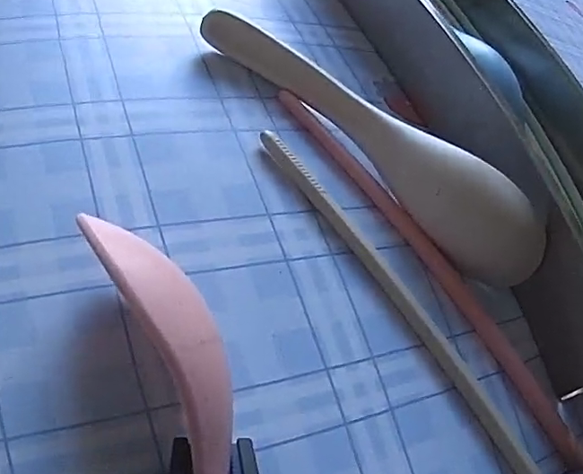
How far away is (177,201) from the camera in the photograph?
0.522ft

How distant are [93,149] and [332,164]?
0.266 ft

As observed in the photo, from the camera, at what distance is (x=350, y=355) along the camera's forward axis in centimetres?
15.5

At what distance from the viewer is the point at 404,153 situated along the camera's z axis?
18.4 cm

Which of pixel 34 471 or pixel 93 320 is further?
pixel 93 320

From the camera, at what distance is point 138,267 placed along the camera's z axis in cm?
10.8

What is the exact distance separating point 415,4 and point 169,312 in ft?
0.594

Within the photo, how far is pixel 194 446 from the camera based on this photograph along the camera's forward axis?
0.101m

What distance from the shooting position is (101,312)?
5.18 inches

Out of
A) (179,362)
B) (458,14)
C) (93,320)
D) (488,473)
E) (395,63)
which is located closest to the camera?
(179,362)

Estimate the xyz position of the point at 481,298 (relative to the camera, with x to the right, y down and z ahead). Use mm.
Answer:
(69, 20, 191)

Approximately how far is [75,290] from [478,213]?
4.97 inches

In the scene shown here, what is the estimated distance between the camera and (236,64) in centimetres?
20.5

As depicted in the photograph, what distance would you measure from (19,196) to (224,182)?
62 mm

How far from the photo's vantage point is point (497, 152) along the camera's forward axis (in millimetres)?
198

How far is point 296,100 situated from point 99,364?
12.1 centimetres

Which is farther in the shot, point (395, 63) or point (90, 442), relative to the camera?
point (395, 63)

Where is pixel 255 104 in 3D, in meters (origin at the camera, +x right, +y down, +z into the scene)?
(-0.012, -0.048, 0.195)

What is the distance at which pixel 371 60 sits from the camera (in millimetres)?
245

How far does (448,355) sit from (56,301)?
0.382ft

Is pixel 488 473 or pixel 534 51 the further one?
pixel 534 51

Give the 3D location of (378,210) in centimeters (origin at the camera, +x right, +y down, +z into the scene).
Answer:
(3.0, -1.0, 19.1)

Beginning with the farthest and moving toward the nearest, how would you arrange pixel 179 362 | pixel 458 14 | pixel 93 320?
pixel 458 14 > pixel 93 320 > pixel 179 362
